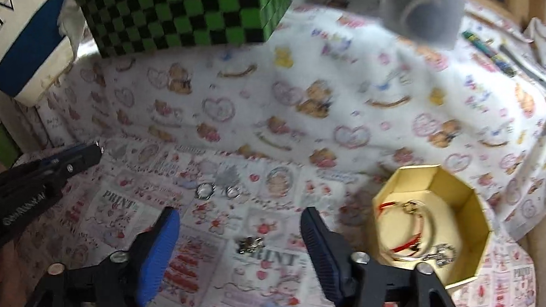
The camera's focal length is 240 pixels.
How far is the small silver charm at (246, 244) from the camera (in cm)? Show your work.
Physical size ≈ 2.3 cm
Edge pixels: (237, 246), (263, 243)
Apparent size = √((263 − 237)² + (246 − 243)²) = 26 px
Distance = focal length × physical size / apparent size = 240 × 2.3 / 26 = 21.2 cm
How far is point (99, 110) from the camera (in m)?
0.32
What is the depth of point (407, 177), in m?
0.18
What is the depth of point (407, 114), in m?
0.16
